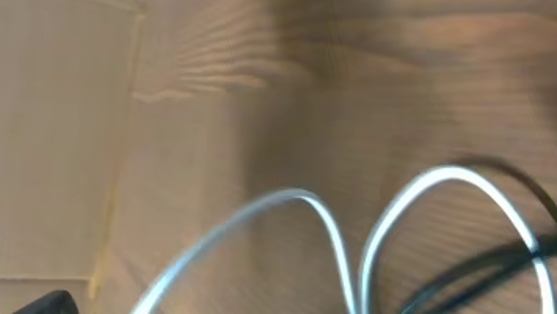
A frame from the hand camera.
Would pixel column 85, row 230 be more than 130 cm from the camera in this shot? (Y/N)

N.

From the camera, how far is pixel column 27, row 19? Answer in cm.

Its depth is about 65.7 cm.

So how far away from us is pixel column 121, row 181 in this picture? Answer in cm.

Its depth is about 68.5 cm.

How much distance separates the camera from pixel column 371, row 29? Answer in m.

The depth is 0.229 m.

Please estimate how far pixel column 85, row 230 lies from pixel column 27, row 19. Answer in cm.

Somewhere around 28.2 cm.

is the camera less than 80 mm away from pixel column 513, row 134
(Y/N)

N.

